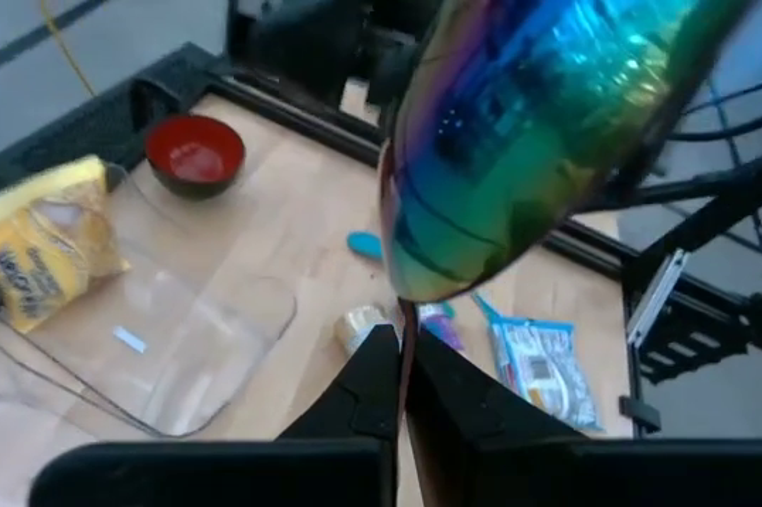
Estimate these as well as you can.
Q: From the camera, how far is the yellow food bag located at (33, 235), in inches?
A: 15.0
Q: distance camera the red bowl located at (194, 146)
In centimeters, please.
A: 57.5
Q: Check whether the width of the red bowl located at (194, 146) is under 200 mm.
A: Yes.
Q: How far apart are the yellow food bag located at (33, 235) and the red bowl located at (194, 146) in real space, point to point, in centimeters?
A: 23.9
